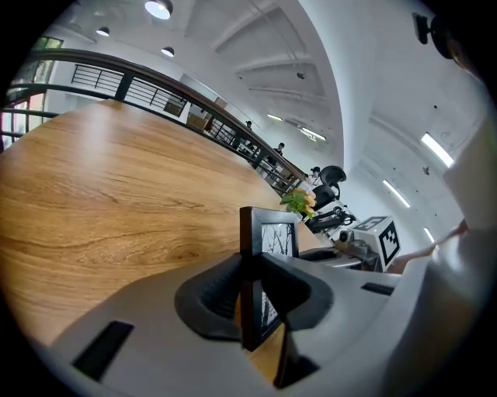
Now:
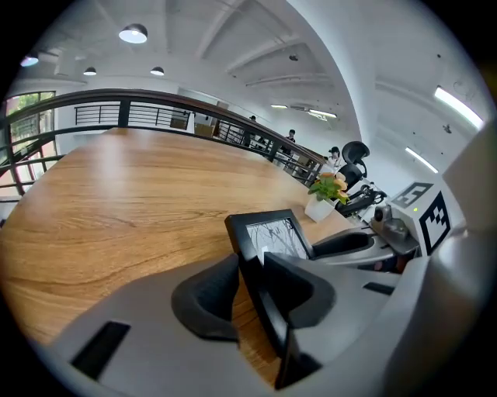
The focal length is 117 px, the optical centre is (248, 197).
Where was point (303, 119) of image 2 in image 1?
[294, 135]
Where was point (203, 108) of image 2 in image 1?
[202, 102]
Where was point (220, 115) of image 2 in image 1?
[217, 113]
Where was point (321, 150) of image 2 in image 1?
[304, 167]
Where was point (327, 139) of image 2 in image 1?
[312, 158]
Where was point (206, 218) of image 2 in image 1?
[183, 207]
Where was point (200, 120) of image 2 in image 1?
[195, 111]
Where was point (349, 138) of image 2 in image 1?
[331, 162]
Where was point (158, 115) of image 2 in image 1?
[155, 96]
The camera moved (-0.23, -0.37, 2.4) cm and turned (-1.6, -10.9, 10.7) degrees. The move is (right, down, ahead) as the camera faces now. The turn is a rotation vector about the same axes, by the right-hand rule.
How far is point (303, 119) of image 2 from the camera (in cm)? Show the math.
Same point in image 1: (294, 135)
Lens distortion: too large to triangulate
Estimated depth: about 455.7 cm
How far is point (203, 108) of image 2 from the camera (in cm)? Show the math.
Same point in image 1: (202, 102)
Lens distortion: too large to triangulate
Estimated depth: about 61.4 cm
